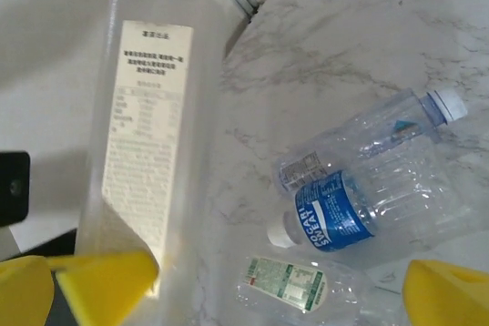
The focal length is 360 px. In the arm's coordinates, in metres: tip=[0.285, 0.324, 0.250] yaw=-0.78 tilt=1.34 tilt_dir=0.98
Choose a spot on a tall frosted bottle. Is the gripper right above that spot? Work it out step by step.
Tall frosted bottle: pixel (147, 136)
Where the gripper would land: below the picture
Error right in the picture ≈ -0.041 m
Error up in the picture ≈ 0.077 m
Picture right, in the arm's axes = (cos(yaw), sin(yaw)) = (cos(-0.78), sin(-0.78)) = (0.711, -0.703)
Picture up, in the arm's axes = (-sin(yaw), cos(yaw)) = (0.703, 0.711)
Move = error right * picture right + error up * picture up = -0.041 * (0.711, -0.703) + 0.077 * (0.703, 0.711) = (0.025, 0.084) m
Goal = tip + move = (0.285, 0.324) + (0.025, 0.084) = (0.310, 0.408) m
Distance to move = sqrt(0.025^2 + 0.084^2) = 0.088 m
Lined up (within 0.02 m)? 0.088 >= 0.02, so no
